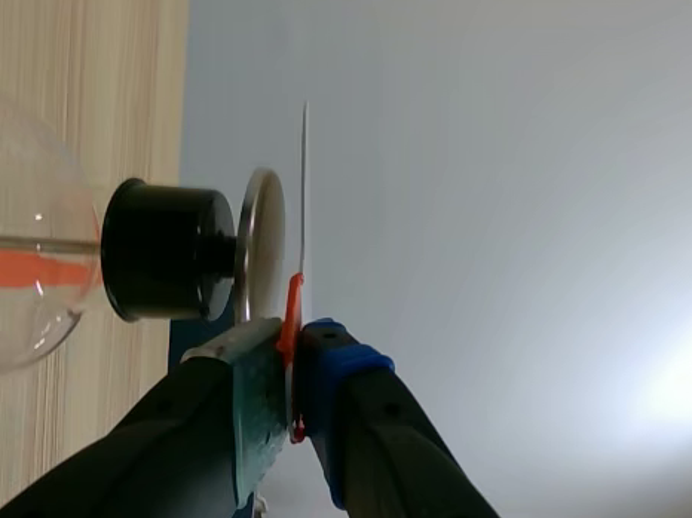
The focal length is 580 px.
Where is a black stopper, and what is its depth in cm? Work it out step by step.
Location: (168, 242)
Endpoints: (168, 187), (168, 318)
Apparent span = 318 - 187 = 131 px
Actual span ≈ 3.5 cm
Depth = focal length · actual span / apparent span = 580 · 3.5 / 131 = 15.5 cm
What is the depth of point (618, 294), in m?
1.355
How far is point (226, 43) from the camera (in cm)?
90.2
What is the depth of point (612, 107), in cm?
95.9
